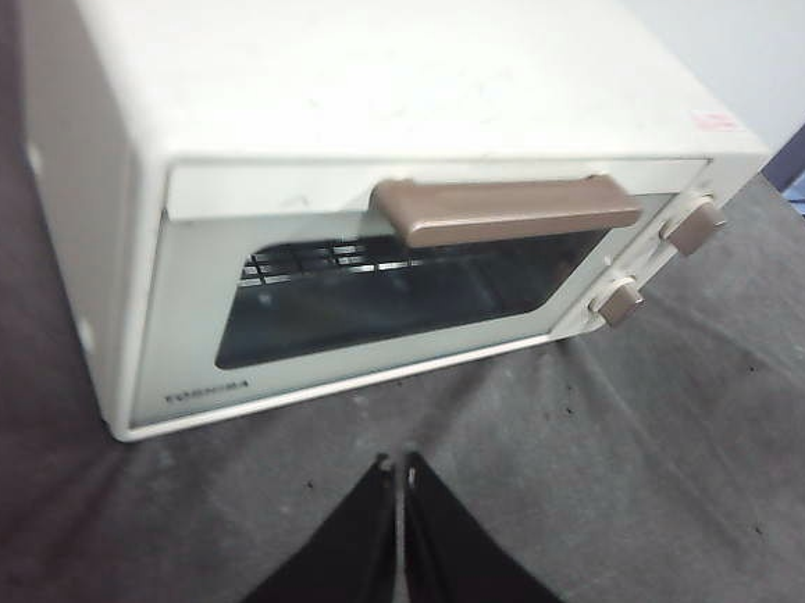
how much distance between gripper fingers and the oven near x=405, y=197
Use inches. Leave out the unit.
4.7
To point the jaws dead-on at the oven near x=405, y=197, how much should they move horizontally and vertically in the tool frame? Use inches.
0.1 right and 1.3 up
